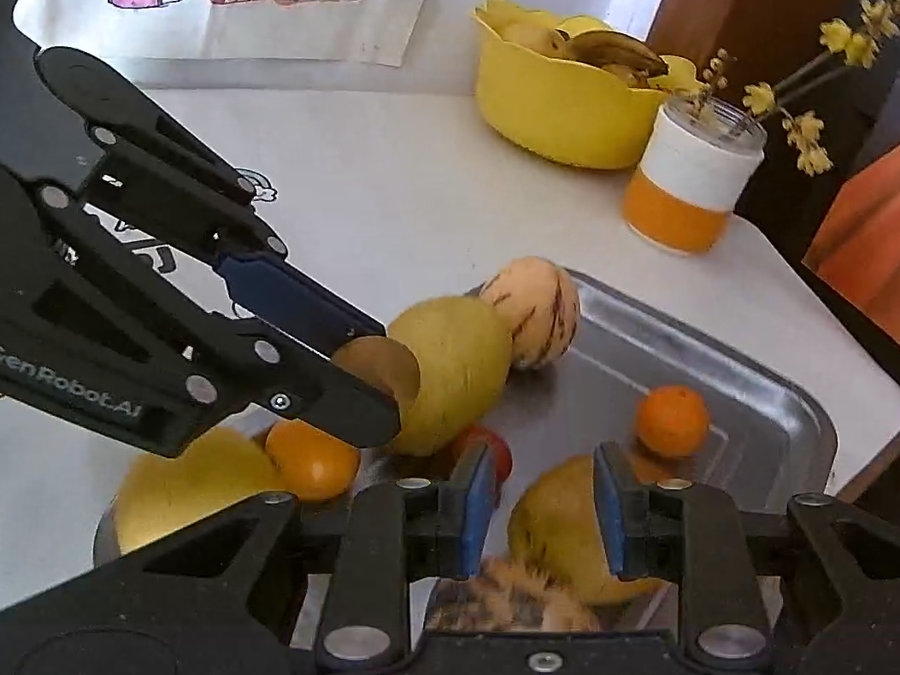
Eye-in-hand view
The real-world width of the small orange @ [673, 415] is close to 33 mm.
Between the striped melon-like fruit @ [531, 291] and the tan round fruit @ [460, 342], the one that lies farther from the camera is the striped melon-like fruit.
A string stretched from the small orange @ [673, 415] to the striped melon-like fruit @ [531, 291] would measure 84 mm.
The real-world distance between the metal tray @ [768, 449] and the tan round fruit @ [460, 342] is approximately 167 mm.
